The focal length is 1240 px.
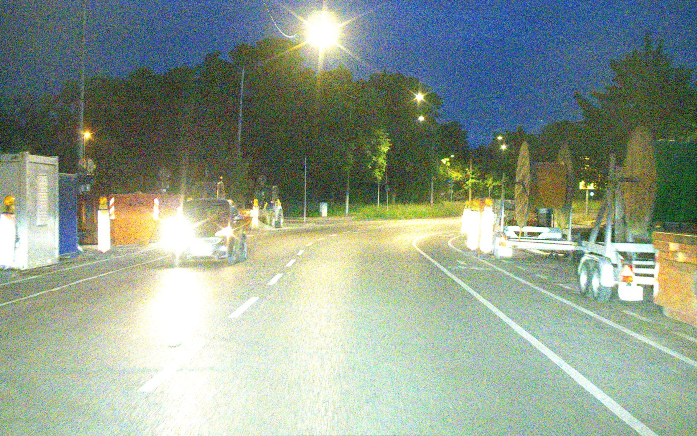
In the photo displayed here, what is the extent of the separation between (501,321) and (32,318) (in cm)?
591

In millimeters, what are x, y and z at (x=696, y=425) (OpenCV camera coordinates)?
(2501, 1503, 8874)

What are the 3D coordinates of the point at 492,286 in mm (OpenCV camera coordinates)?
(2505, 1239, 21383)

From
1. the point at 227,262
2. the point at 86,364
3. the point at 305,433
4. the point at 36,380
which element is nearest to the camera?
the point at 305,433

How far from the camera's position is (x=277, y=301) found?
1781 centimetres

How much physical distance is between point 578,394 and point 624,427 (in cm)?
137

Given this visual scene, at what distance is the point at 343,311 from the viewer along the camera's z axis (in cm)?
1625

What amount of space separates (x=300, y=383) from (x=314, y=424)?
1742 millimetres

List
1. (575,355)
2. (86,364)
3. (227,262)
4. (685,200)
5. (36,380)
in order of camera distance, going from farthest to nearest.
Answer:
(227,262) > (685,200) > (575,355) > (86,364) > (36,380)

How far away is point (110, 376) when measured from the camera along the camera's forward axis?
10.8m

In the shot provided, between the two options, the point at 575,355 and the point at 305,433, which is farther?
the point at 575,355

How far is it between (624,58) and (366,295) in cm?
5298

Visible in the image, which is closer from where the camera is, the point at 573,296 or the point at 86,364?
the point at 86,364

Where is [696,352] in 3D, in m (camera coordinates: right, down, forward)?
(3.70, 1.46, 13.15)

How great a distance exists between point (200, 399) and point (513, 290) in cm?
1168

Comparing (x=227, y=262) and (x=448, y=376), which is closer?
(x=448, y=376)

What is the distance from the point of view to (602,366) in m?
11.7

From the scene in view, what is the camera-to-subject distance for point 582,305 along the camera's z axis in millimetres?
18493

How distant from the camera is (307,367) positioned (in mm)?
11166

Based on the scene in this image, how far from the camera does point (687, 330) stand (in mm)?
15379

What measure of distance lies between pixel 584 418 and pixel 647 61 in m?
61.4

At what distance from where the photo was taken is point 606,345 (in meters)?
13.4

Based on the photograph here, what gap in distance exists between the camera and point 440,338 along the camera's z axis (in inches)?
533
